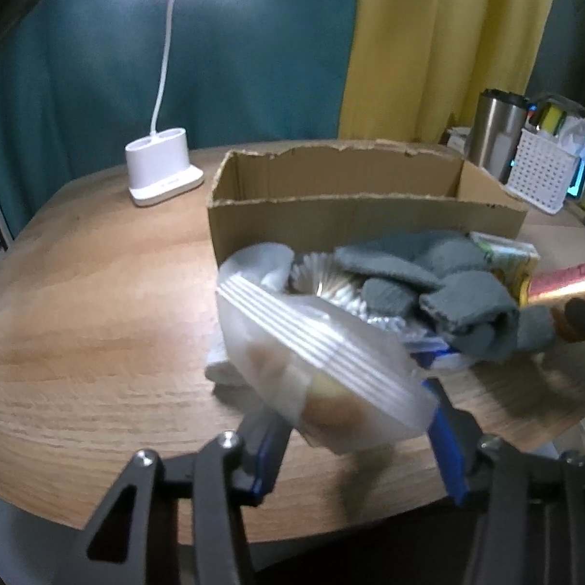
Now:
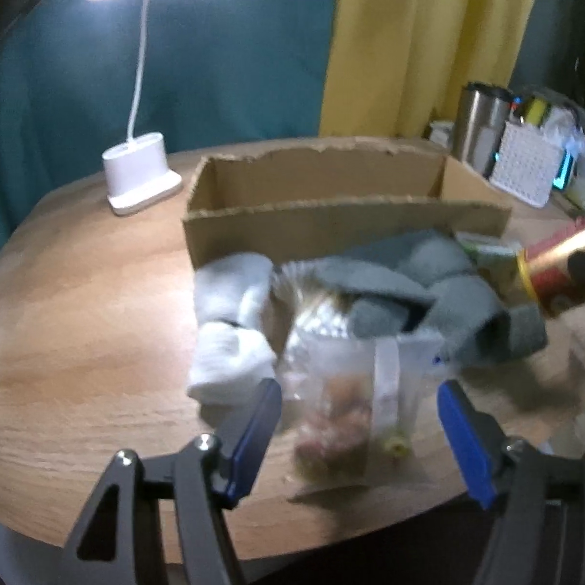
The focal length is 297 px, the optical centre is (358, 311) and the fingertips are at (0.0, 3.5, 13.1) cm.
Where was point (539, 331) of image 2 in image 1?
[547, 329]
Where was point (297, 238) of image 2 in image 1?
[318, 229]
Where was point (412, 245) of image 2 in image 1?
[428, 242]
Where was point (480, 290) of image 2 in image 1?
[491, 284]
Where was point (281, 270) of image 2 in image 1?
[302, 260]
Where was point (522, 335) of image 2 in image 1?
[530, 332]
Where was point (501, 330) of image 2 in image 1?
[509, 325]
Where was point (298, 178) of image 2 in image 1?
[319, 175]
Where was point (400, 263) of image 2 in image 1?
[416, 256]
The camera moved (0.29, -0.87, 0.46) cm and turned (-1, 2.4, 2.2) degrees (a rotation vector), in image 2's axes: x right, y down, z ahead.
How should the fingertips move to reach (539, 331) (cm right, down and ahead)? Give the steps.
In image 1: (547, 329)
Lens distortion: too large to triangulate
Depth: about 14.4 cm
Right of the camera: about 10.2 cm
Down from the camera: about 1.1 cm
From the fingertips = (right, down, depth) - fingertips = (10.2, 1.1, 14.4) - (0.0, 3.5, 13.1) = (10.2, -2.4, 1.3) cm
Would the fingertips close on that exact spot? no
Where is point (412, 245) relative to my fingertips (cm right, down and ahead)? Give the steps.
In image 1: (428, 242)
Lens distortion: too large to triangulate
Depth: about 19.2 cm
Right of the camera: about 3.6 cm
Down from the camera: about -4.4 cm
From the fingertips = (right, down, depth) - fingertips = (3.6, -4.4, 19.2) - (0.0, 3.5, 13.1) = (3.6, -7.9, 6.1) cm
Would the fingertips close on that exact spot? no
